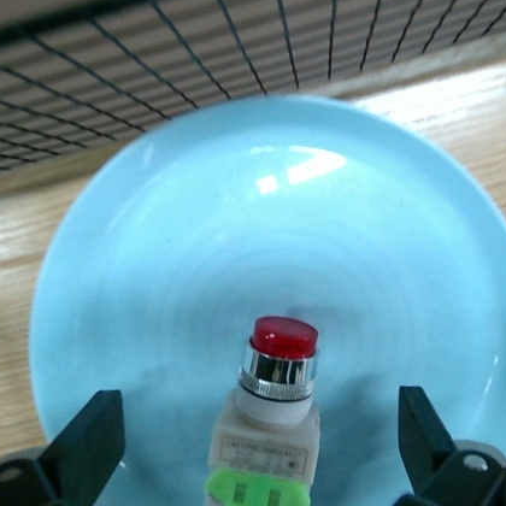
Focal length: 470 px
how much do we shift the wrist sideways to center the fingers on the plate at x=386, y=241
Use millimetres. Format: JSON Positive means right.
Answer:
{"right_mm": 48}
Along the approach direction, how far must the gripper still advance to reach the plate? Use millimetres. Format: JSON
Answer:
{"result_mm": 28}
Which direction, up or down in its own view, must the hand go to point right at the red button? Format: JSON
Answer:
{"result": "up"}
